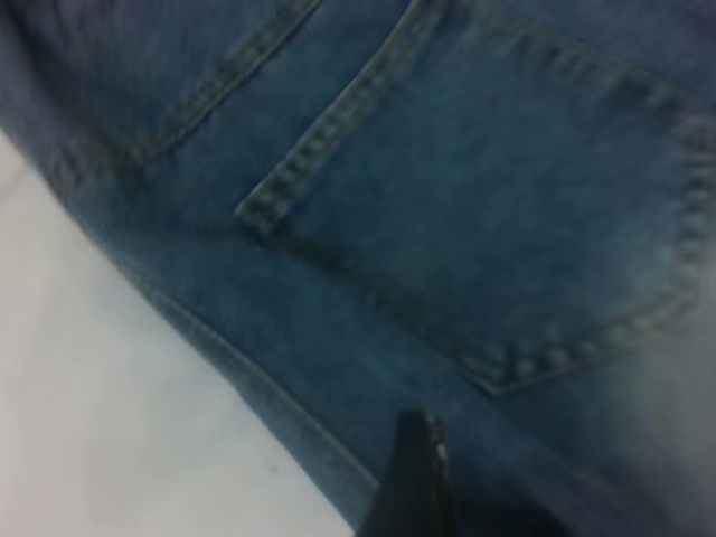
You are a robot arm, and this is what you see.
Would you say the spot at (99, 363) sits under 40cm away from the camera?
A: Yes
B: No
A: Yes
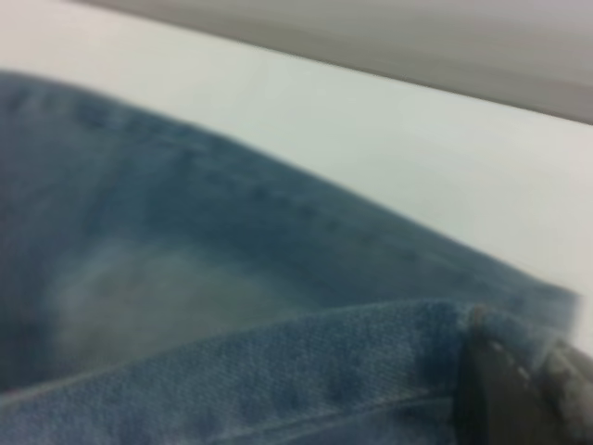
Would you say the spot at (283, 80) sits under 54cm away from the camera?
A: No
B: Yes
B: Yes
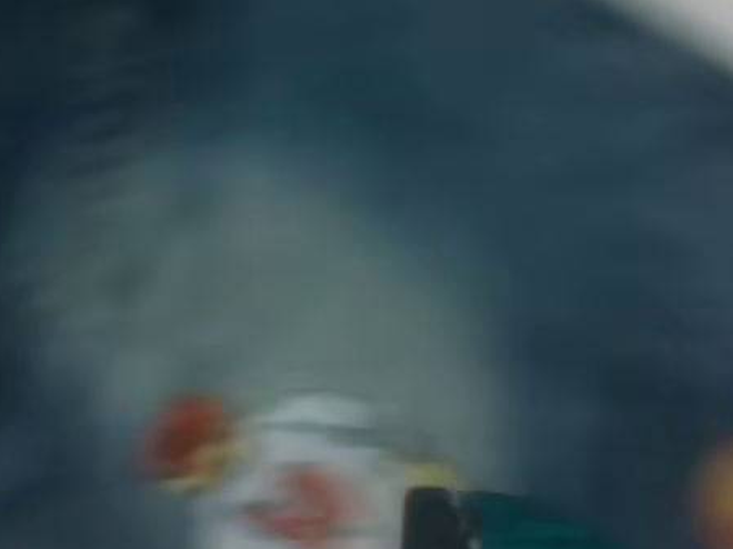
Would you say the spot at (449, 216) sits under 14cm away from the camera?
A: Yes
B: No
B: No
